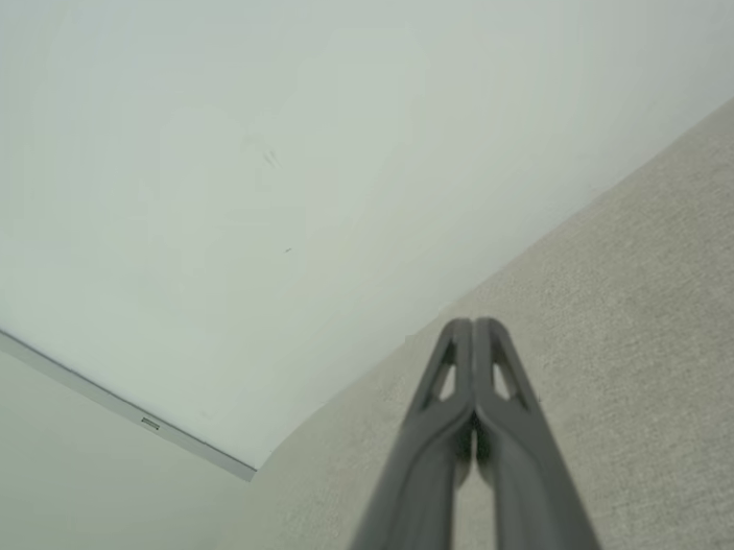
The spot at pixel (337, 160) is how far from the camera? Answer: 67.1 centimetres
How far does the camera sit from the spot at pixel (629, 397)? Answer: 24.0 centimetres
Depth to the spot at pixel (173, 544), please. Answer: 103.3 centimetres
